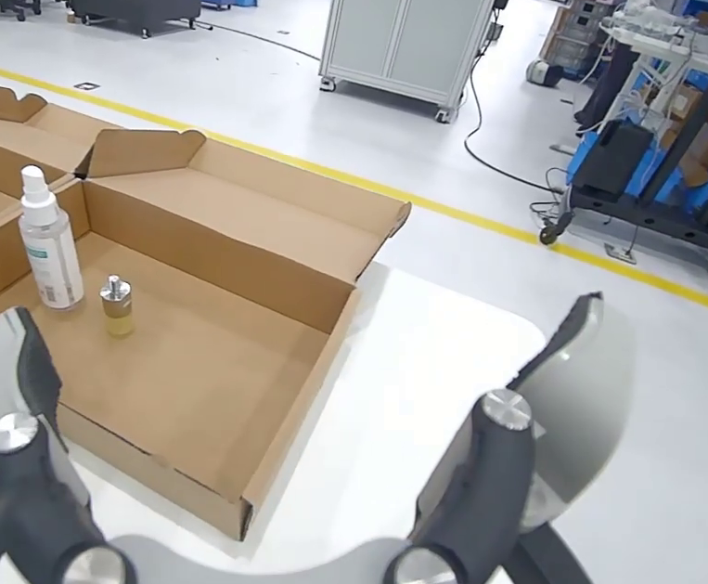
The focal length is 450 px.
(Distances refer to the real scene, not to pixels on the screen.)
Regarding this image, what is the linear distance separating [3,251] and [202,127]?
1859mm

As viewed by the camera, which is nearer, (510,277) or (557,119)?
(510,277)

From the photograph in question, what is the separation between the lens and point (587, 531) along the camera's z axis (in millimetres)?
986

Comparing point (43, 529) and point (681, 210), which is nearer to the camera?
point (43, 529)

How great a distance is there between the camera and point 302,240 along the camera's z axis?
1.670 feet

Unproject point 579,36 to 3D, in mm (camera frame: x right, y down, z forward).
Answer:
(1833, -2077, 3718)

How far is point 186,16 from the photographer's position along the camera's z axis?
3232mm

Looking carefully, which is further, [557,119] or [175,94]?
[557,119]

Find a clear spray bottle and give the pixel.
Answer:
(49,251)

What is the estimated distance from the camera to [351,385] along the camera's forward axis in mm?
407

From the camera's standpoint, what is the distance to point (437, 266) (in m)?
1.582

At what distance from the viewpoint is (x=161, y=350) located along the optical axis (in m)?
0.382

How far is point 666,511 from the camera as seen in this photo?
1065 millimetres

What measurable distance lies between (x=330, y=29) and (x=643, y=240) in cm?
191.8

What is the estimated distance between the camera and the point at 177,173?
1.855 ft

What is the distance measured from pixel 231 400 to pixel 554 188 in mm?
2232

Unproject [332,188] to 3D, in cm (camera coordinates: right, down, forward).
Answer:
(-3.2, -14.2, 61.1)

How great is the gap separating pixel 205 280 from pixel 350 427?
0.213 m
